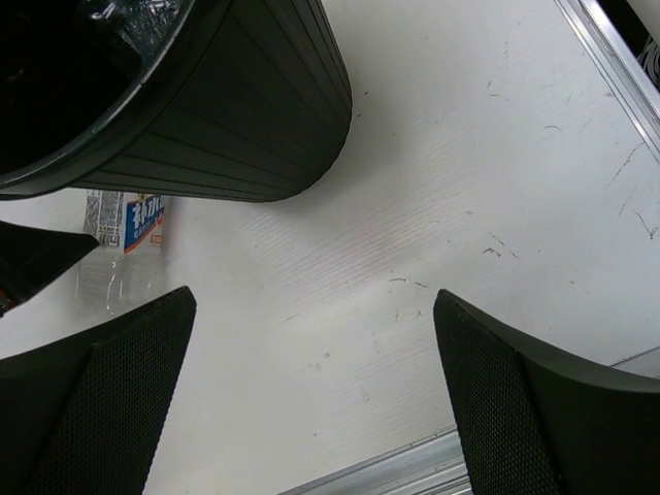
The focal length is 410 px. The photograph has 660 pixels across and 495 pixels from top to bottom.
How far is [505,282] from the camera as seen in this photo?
354 mm

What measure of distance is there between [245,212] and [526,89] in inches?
11.32

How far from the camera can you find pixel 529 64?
0.350 metres

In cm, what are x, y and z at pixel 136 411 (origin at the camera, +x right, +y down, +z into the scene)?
(-5.2, 4.2, 10.7)

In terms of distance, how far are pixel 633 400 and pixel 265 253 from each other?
0.380 metres

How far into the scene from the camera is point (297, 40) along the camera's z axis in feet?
0.691

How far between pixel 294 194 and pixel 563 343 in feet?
0.907

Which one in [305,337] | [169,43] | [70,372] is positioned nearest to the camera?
[70,372]

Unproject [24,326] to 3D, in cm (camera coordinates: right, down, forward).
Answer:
(-38.5, 9.1, 50.1)

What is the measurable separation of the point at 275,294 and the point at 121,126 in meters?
0.285

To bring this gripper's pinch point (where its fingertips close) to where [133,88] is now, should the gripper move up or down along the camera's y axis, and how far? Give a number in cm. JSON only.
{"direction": "up", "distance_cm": 7.3}

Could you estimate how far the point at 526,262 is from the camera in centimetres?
34.9

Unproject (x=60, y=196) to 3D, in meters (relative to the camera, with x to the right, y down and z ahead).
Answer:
(-0.328, -0.070, 0.485)

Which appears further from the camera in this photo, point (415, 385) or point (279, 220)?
point (279, 220)

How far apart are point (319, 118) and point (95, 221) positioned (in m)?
0.261

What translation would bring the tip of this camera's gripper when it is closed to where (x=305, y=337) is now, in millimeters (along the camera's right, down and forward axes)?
(-18, 67, 255)

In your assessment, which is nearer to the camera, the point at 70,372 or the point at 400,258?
the point at 70,372

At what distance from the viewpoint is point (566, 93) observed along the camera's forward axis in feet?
1.120

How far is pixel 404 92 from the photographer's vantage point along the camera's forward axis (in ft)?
1.241

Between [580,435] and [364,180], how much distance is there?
1.117 ft

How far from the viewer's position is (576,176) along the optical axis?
339 millimetres

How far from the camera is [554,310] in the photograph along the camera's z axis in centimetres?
34.3

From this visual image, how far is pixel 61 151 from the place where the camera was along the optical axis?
0.475 ft

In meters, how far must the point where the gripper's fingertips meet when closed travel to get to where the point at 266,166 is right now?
0.153

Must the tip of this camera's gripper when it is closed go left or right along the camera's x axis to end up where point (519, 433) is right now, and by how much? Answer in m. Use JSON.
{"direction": "right", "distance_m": 0.045}

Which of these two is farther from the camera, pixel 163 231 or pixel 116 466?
pixel 163 231

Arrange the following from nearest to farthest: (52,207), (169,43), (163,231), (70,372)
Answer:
(70,372) → (169,43) → (163,231) → (52,207)
